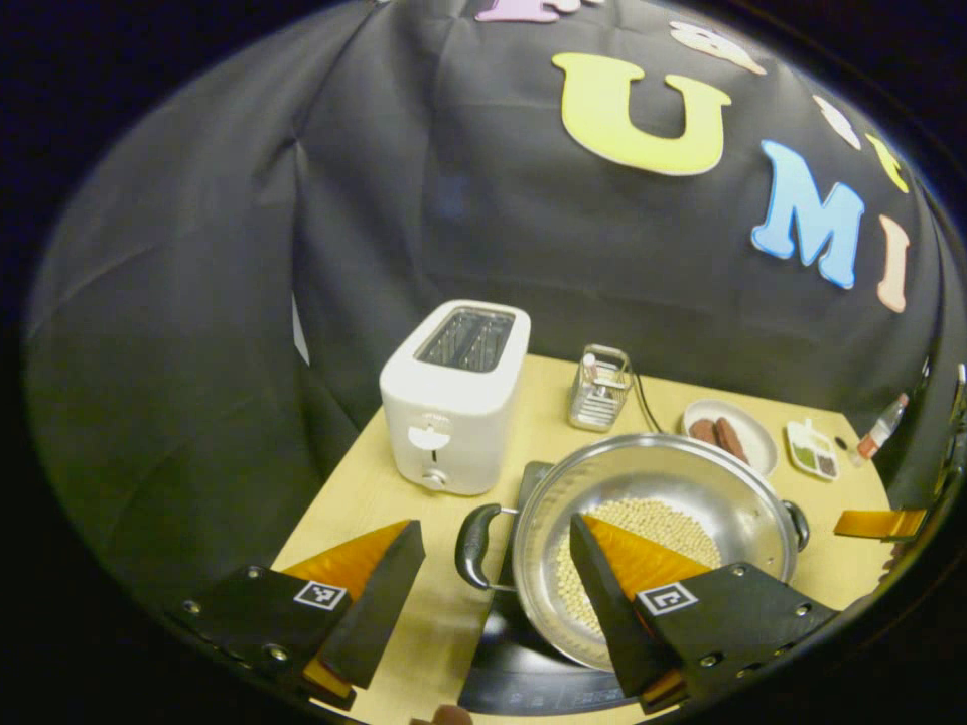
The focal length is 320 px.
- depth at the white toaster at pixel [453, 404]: 27.4 centimeters
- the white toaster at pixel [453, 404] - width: 12.8 centimeters
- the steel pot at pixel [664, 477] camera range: 29.7 centimeters
